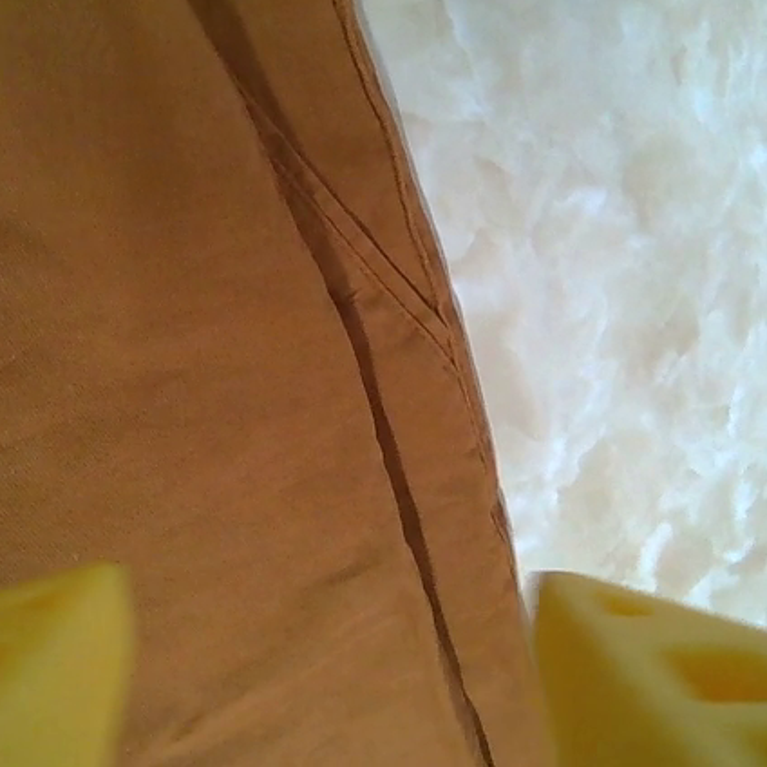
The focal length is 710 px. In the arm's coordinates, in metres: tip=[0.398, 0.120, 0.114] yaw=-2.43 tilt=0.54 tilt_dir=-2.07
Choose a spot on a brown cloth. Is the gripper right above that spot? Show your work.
Brown cloth: at (105, 299)
Spot straight below the gripper: (142, 395)
Offset right in the image ≈ -0.007 m
Offset up in the image ≈ 0.023 m
Image right, in the arm's axes = (cos(yaw), sin(yaw)) = (cos(-2.43), sin(-2.43)) = (-0.757, -0.653)
Image up, in the arm's axes = (-sin(yaw), cos(yaw)) = (0.653, -0.757)
Move = offset right × image right + offset up × image up = -0.007 × (-0.757, -0.653) + 0.023 × (0.653, -0.757) = (0.020, -0.013) m
Target = tip + move = (0.398, 0.120) + (0.020, -0.013) = (0.418, 0.107) m
Distance to move = √(0.020² + (-0.013)²) = 0.024 m
Lined up (within 0.02 m)? 0.024 ≥ 0.02, so no
